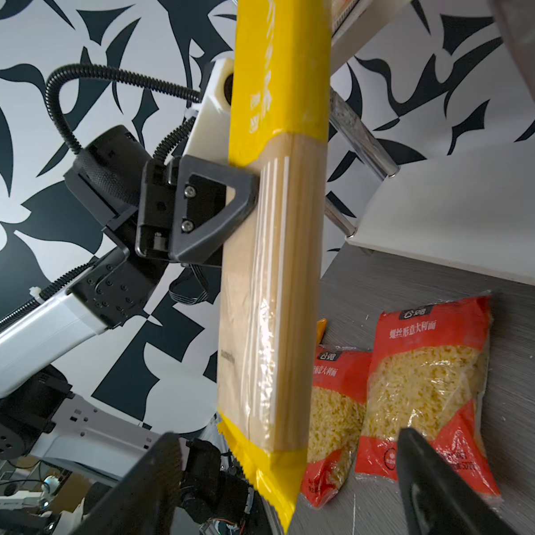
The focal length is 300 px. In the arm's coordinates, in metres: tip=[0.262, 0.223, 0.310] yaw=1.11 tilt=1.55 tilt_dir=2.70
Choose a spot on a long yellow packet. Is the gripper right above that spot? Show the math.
Long yellow packet: pixel (281, 86)
Spot straight below the gripper: below the image
Offset right in the image: about 0.066 m
Offset up in the image: about 0.096 m
Image right, in the arm's axes = (cos(yaw), sin(yaw)) = (cos(1.11), sin(1.11)) = (0.445, 0.896)
Image up, in the arm's axes = (-sin(yaw), cos(yaw)) = (-0.896, 0.445)
Move = offset right * image right + offset up * image up = 0.066 * (0.445, 0.896) + 0.096 * (-0.896, 0.445) = (-0.057, 0.102) m
Target = tip + move = (0.262, 0.223) + (-0.057, 0.102) = (0.205, 0.325) m
Distance to move = sqrt((-0.057)^2 + 0.102^2) = 0.117 m
Lined up (within 0.02 m)? 0.117 >= 0.02, so no
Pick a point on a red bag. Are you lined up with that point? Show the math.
Red bag: pixel (340, 370)
Spot straight below the gripper: below the image
Offset right in the image: about -0.138 m
Offset up in the image: about 0.293 m
Image right, in the arm's axes = (cos(yaw), sin(yaw)) = (cos(1.11), sin(1.11)) = (0.445, 0.896)
Image up, in the arm's axes = (-sin(yaw), cos(yaw)) = (-0.896, 0.445)
Move = offset right * image right + offset up * image up = -0.138 * (0.445, 0.896) + 0.293 * (-0.896, 0.445) = (-0.324, 0.007) m
Target = tip + move = (0.262, 0.223) + (-0.324, 0.007) = (-0.062, 0.230) m
Distance to move = sqrt((-0.324)^2 + 0.007^2) = 0.324 m
Lined up (within 0.02 m)? 0.324 >= 0.02, so no
